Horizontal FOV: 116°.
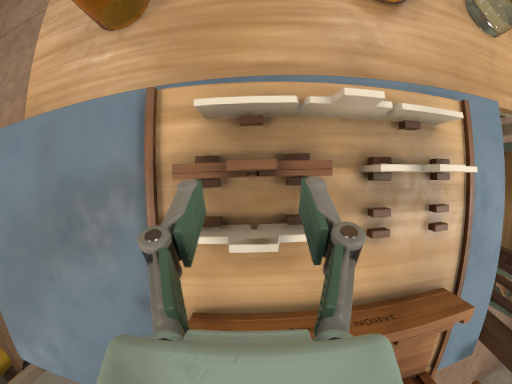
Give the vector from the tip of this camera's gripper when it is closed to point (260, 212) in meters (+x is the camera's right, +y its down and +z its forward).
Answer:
(0.007, 0.011, 0.109)

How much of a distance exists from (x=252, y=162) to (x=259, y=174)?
2.6 cm

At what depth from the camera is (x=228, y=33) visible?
28.3 centimetres

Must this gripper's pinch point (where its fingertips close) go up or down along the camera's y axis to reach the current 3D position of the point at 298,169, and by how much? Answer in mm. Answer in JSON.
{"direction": "up", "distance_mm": 26}

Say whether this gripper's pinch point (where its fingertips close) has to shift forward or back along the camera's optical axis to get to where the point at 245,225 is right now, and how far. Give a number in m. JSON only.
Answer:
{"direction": "forward", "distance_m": 0.104}

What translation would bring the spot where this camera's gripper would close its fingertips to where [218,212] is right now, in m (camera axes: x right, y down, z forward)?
(-0.034, 0.011, 0.109)

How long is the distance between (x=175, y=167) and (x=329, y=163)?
121 mm

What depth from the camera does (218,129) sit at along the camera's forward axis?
0.787ft

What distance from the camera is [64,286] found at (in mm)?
264

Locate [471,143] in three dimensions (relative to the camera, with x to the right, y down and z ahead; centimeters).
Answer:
(26.9, -6.0, 23.2)

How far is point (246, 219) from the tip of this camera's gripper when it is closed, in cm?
11.1

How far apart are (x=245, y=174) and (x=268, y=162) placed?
31 mm

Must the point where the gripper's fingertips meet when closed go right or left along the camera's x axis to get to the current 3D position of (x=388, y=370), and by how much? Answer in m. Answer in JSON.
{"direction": "right", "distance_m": 0.031}

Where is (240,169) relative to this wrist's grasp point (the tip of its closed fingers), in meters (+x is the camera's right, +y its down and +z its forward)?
(-0.008, -0.024, 0.033)

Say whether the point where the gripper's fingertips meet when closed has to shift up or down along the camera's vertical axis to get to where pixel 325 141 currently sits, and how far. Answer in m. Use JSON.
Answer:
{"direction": "up", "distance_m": 0.059}

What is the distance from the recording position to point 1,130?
0.249 metres

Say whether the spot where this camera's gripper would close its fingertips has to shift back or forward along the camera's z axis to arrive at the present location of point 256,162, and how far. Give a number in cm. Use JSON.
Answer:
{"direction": "forward", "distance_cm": 3.2}

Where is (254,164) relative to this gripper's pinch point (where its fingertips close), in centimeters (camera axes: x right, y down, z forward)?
(0.1, -2.7, 3.2)

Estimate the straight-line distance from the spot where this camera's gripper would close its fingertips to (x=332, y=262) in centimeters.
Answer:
5.9

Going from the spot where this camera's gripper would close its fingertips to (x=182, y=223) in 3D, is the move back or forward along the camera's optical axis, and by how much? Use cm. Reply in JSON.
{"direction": "back", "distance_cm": 2.8}
